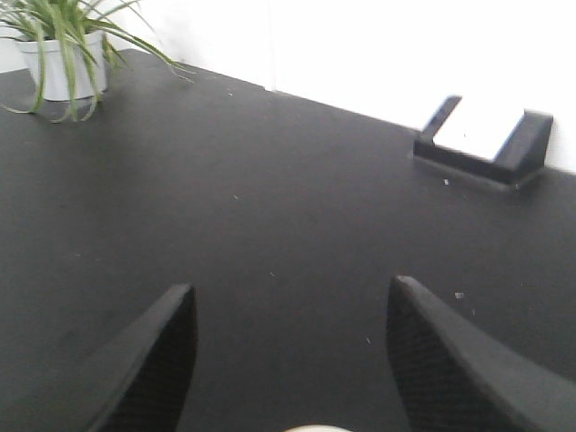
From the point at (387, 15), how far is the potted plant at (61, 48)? approximately 62 cm
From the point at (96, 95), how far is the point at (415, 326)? approximately 101 cm
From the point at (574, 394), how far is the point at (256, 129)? approximately 77 cm
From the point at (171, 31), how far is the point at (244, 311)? approximately 105 cm
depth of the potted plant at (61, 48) approximately 87 cm
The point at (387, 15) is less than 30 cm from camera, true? no
